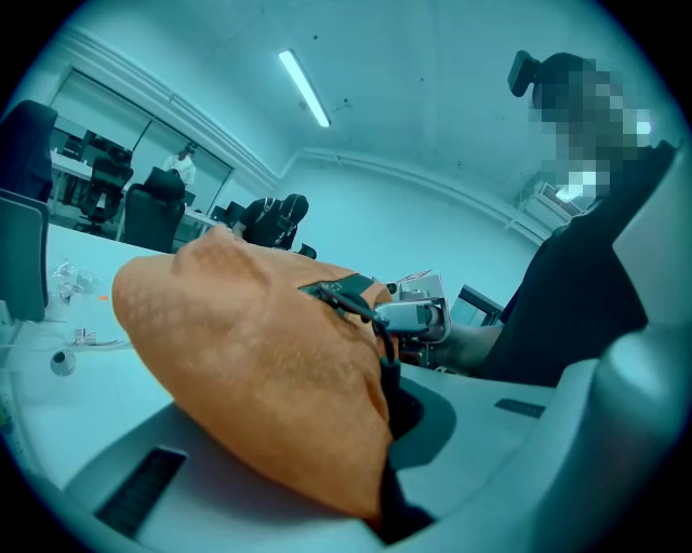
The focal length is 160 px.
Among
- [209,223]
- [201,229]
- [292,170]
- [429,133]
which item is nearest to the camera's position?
[429,133]

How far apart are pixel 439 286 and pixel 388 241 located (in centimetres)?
229.2

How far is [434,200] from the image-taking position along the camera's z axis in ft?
7.21

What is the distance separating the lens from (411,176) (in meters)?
2.10

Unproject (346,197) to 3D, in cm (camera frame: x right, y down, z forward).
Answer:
(1.5, -137.8, 267.4)

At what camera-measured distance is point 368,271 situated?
241.8cm

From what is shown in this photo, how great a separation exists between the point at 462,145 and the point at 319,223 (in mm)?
2531

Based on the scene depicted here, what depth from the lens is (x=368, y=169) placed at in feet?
8.55

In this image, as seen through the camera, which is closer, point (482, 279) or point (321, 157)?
point (482, 279)

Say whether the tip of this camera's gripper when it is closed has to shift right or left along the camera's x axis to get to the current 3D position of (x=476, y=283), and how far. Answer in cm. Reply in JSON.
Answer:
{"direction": "right", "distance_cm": 179.5}

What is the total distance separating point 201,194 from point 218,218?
23.90 inches

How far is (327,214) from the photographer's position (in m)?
2.75

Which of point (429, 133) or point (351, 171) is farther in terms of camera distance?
point (351, 171)

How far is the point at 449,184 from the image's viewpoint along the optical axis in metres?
1.83

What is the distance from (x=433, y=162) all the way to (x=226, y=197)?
152.18 inches

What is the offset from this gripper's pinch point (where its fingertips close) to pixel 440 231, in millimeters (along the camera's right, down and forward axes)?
(1370, -701, 2025)

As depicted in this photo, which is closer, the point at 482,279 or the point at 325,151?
the point at 482,279

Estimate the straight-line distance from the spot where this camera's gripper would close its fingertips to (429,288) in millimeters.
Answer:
151

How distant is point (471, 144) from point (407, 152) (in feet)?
3.48

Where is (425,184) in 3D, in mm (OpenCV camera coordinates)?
(1153, -1334, 2042)

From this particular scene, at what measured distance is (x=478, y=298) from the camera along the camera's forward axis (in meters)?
1.94

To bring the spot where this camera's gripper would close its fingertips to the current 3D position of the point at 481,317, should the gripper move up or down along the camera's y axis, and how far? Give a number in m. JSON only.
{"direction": "down", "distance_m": 0.601}

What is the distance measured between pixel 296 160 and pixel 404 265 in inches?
128.04

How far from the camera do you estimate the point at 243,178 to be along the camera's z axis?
2.78 metres

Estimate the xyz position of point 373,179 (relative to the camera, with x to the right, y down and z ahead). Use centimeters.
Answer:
(48.0, -166.1, 255.0)

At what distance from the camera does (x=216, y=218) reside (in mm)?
2603

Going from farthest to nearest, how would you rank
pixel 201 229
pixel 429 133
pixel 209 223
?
pixel 201 229
pixel 209 223
pixel 429 133
